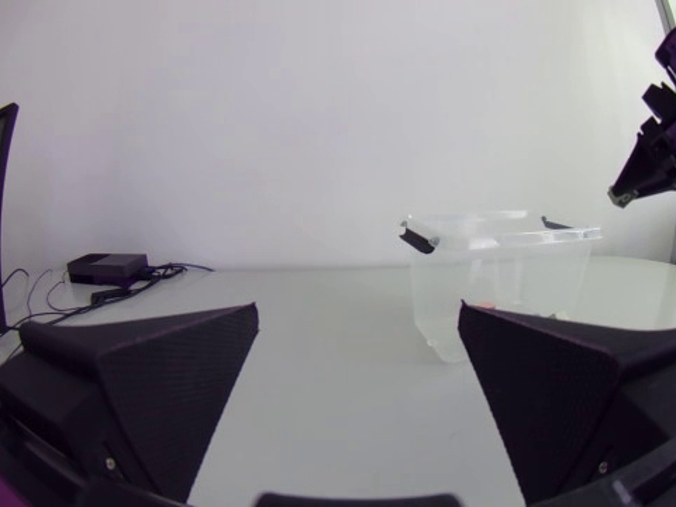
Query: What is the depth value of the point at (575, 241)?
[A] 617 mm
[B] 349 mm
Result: B
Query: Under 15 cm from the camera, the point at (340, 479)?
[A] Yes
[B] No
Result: B
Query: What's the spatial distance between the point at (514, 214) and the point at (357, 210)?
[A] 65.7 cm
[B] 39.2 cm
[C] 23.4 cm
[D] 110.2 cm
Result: B
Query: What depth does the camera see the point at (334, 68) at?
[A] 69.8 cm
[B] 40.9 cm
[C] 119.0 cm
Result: A
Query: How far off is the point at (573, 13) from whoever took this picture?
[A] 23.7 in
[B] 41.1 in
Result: A
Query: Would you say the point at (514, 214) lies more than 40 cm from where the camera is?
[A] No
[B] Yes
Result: B
